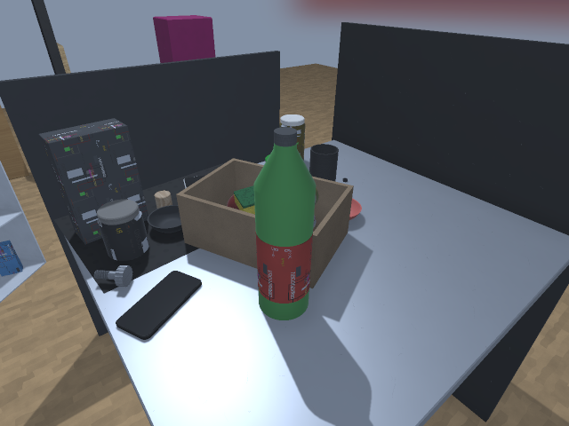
Input: Is it the case that the bolt at pixel (119,276) lies farther from the camera than the bowl at pixel (165,219)?
Output: No.
Input: Guess how far the jar at pixel (123,230) is from the lens.
Output: 26.5 inches.
Input: If I'm looking through this camera, how far away is point (215,213)?
Output: 26.7 inches.
Input: Range to point (5,303)?
Output: 62.6 inches.
Input: Let me know the depth of the phone at pixel (158,304).
Output: 24.0 inches.
Input: Where along the depth axis is point (104,225), counting from the camera?
Output: 26.4 inches.
Input: what is distance of point (145,418) to the camera
Output: 46.2 inches.
